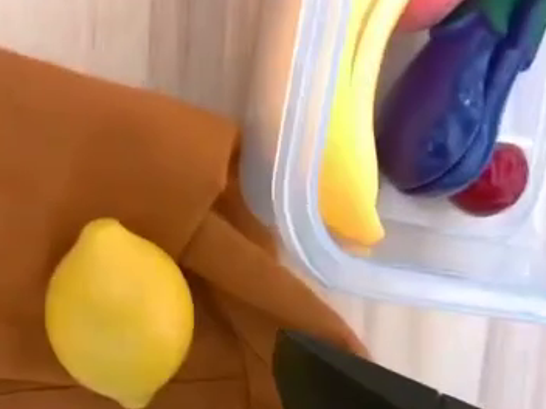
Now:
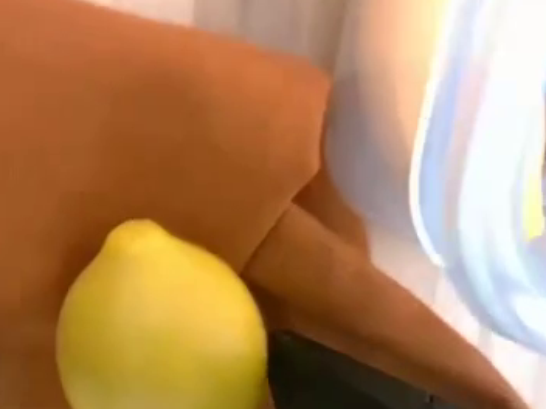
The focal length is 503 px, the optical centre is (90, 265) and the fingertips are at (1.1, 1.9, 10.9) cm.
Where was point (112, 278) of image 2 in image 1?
[86, 262]
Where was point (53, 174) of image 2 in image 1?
[46, 187]
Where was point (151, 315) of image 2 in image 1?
[114, 290]
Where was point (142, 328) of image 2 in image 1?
[108, 300]
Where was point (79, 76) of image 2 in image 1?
[66, 122]
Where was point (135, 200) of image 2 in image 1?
[103, 206]
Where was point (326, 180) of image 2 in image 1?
[238, 194]
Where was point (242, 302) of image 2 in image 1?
[176, 281]
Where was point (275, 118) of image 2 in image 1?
[197, 153]
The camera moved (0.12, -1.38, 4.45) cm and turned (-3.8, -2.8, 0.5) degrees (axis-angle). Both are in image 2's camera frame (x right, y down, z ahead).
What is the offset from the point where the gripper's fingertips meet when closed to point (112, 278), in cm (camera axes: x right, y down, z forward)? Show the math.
In image 1: (86, 262)
Lens distortion: small
Corrected for the turn = (86, 262) rotated by (3.8, 2.8, -0.5) degrees = (110, 228)
Parallax in y = 228 - 278 = -50 px
Pixels from centre = 228 - 265 = -37 px
Depth = (focal length · move down - pixels from centre · move ahead) / parallax = (503 · (-1.38) - (-37) · 4.45) / (-50) = (-694.14 - (-164.65)) / (-50) = -529.49 / (-50) = 10.6 cm
Right of the camera = (x - centre x) · depth / focal length = (112 - 90) · 10.6 / 503 = 0.5 cm
Down from the camera = (y - centre y) · depth / focal length = (278 - 265) · 10.6 / 503 = 0.3 cm
Offset = (right, down, depth) - fingertips = (0.5, 0.3, 10.6) - (1.1, 1.9, 10.9) = (-0.6, -1.6, -0.3) cm
If I closed now, would that point be between the fingertips? maybe
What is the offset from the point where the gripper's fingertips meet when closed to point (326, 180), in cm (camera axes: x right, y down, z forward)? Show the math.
In image 1: (238, 194)
Lens distortion: small
Corrected for the turn = (238, 194) rotated by (3.8, 2.8, -0.5) degrees = (266, 157)
Parallax in x = 266 - 326 = -60 px
Pixels from centre = 266 - 90 = 176 px
Depth = (focal length · move right - pixels from centre · move ahead) / parallax = (503 · 0.12 - 176 · 4.45) / (-60) = (60.36 - 783.2) / (-60) = -722.84 / (-60) = 12.0 cm
Right of the camera = (x - centre x) · depth / focal length = (326 - 90) · 12.0 / 503 = 5.6 cm
Down from the camera = (y - centre y) · depth / focal length = (180 - 265) · 12.0 / 503 = -2.0 cm
Offset = (right, down, depth) - fingertips = (5.6, -2.0, 12.0) - (1.1, 1.9, 10.9) = (4.5, -3.9, 1.1) cm
If I closed now, would that point be between the fingertips? no
